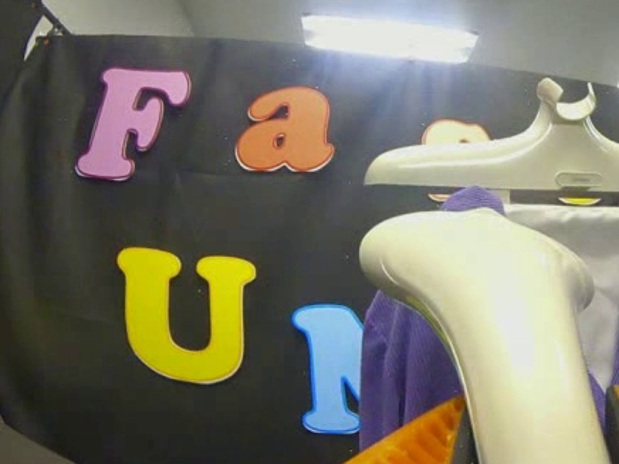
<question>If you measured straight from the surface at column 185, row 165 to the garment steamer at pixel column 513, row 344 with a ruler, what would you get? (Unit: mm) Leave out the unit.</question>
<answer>985</answer>
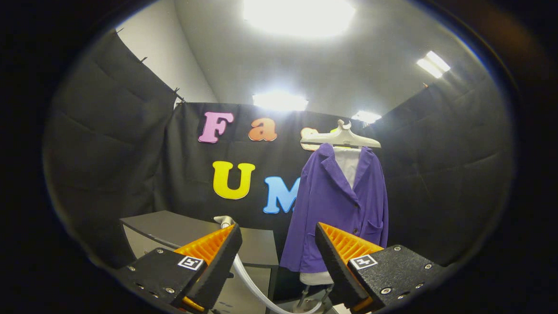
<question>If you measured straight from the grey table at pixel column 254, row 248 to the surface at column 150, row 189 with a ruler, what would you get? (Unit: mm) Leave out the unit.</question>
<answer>960</answer>
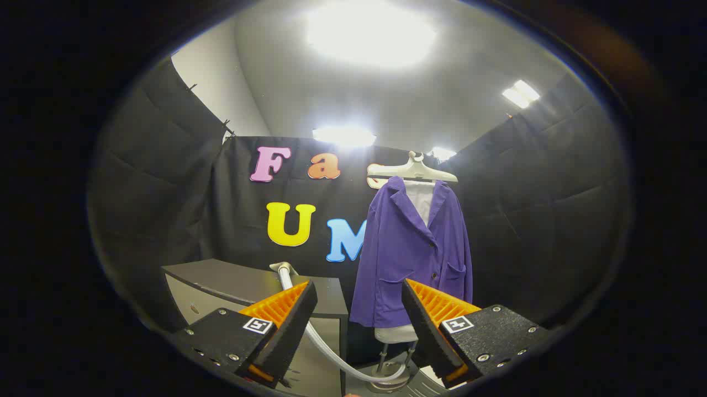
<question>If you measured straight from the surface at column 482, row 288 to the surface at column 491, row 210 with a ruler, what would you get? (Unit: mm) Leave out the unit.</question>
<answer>524</answer>
